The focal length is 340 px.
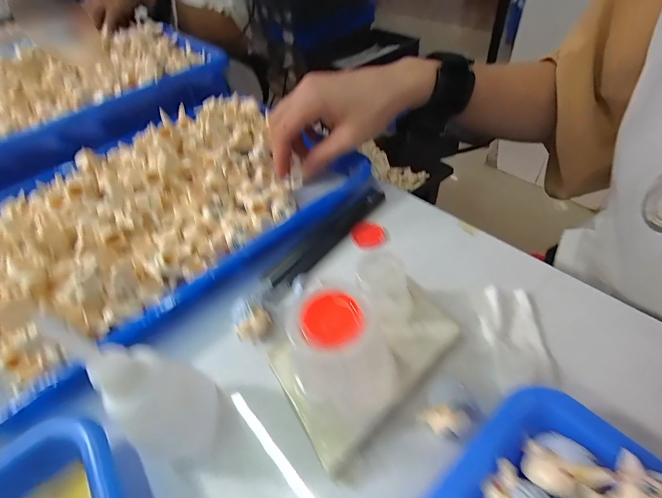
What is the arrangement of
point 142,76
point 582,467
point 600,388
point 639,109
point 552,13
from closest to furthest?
point 582,467, point 600,388, point 639,109, point 142,76, point 552,13

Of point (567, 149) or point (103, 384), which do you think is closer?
point (103, 384)

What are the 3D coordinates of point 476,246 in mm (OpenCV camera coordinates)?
(109, -2, 250)

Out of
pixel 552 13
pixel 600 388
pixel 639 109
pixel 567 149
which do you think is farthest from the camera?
pixel 552 13

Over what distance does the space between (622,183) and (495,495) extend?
23.0 centimetres

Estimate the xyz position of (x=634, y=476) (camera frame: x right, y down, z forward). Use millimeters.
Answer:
(112, 85, 119)

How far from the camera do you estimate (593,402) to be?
17.6cm

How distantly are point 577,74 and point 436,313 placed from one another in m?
0.236

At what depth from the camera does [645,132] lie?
21.9 centimetres

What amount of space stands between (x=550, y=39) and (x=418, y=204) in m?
1.390

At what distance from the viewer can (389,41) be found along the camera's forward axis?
7.103ft

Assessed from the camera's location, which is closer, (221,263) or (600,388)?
(600,388)

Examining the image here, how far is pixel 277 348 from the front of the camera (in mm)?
209

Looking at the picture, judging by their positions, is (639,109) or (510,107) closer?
(639,109)

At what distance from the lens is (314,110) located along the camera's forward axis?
268 millimetres

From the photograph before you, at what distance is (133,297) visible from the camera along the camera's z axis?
226 mm

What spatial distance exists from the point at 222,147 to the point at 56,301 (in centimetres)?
18.0

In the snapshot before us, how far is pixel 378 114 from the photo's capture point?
0.870 ft

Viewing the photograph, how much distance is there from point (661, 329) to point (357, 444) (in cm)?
18.3

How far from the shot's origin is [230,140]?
33.1 cm

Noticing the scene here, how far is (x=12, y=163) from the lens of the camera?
34.6 cm

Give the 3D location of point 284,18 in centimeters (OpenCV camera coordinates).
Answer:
(-27.6, -136.5, 206.5)

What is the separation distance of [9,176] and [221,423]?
0.357 metres
